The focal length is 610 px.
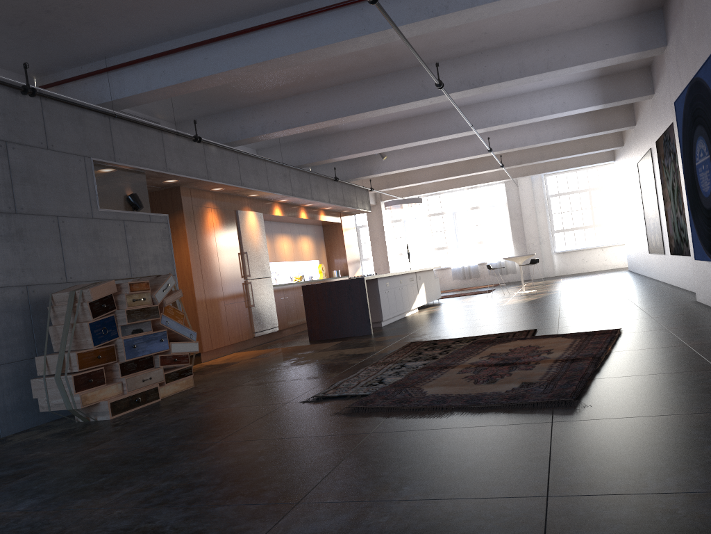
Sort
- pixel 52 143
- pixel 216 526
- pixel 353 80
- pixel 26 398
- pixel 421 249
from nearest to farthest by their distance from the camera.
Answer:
pixel 216 526
pixel 26 398
pixel 52 143
pixel 353 80
pixel 421 249

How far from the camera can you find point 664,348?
5.34 meters

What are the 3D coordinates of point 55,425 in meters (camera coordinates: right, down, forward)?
(-3.03, 1.34, 5.71)

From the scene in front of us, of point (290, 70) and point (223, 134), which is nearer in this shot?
point (290, 70)

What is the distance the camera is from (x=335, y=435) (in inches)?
154

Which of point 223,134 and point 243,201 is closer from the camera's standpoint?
point 223,134

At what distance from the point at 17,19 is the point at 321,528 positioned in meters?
6.13

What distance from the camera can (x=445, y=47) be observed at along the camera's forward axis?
8561 mm

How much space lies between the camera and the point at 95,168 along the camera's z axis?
7142 mm

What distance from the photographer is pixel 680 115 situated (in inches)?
312

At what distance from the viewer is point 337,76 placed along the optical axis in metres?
9.16

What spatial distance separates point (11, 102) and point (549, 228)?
19354 millimetres

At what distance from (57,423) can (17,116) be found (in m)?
3.01

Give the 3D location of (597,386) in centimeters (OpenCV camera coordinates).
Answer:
(149, 73, 424)

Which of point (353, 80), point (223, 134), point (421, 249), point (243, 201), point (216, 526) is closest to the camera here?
point (216, 526)

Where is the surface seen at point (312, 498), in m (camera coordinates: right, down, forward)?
(-0.32, 1.00, 2.82)

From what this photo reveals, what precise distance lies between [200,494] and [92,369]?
315cm

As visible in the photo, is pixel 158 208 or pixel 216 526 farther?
pixel 158 208

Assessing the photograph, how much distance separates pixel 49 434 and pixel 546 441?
169 inches

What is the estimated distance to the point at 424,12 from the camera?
6240 mm

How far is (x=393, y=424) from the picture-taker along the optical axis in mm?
3982

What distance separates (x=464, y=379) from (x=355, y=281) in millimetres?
5397

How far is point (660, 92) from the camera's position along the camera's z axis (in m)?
10.3
